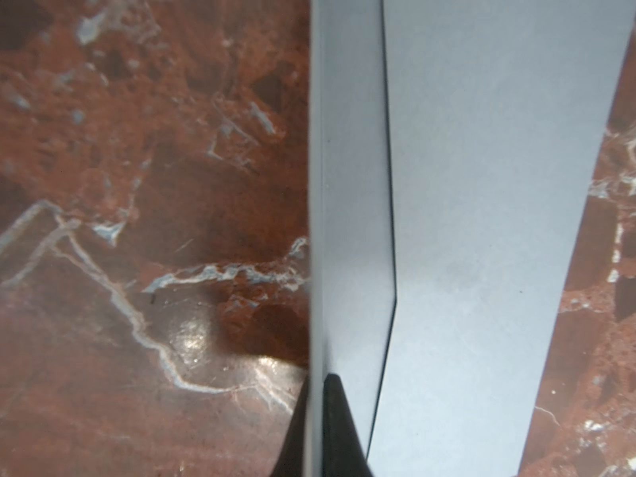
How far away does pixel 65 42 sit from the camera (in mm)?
67

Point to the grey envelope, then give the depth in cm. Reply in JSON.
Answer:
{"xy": [480, 207], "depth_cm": 10.0}

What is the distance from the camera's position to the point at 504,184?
99 millimetres

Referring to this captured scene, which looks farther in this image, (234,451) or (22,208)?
(234,451)

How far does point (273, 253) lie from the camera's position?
9.0cm

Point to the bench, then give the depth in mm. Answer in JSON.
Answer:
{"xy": [108, 207], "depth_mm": 78}

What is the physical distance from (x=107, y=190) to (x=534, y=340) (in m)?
0.177

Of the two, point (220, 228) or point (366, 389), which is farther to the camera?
point (366, 389)

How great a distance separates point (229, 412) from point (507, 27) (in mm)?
160

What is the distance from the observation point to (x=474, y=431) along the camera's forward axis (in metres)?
0.132

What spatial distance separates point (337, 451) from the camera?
63 mm

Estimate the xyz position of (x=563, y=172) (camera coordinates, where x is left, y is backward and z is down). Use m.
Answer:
(-0.096, -0.102, -0.024)

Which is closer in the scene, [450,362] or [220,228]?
[220,228]

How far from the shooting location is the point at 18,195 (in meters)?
0.074

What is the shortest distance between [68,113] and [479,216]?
0.132m

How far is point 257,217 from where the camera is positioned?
8.6 cm

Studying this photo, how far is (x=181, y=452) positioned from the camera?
0.346ft

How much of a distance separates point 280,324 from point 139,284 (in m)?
0.047

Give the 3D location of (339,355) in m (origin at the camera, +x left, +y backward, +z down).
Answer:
(-0.009, -0.106, 0.043)
